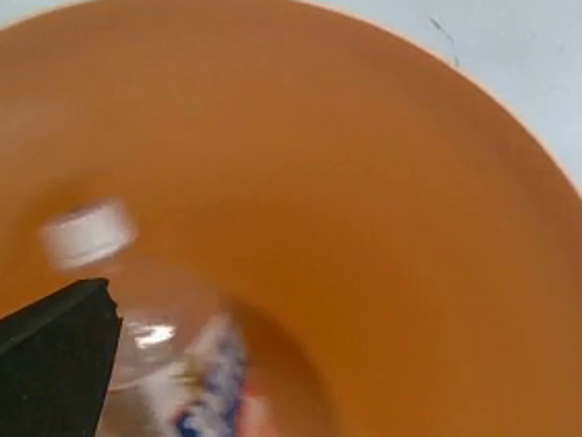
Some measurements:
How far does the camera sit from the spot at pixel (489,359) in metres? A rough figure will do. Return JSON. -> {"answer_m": 0.29}
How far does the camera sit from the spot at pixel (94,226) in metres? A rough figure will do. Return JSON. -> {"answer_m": 0.28}
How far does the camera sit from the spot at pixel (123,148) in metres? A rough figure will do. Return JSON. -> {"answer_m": 0.28}
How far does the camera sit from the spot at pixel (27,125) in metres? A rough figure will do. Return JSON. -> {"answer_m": 0.25}
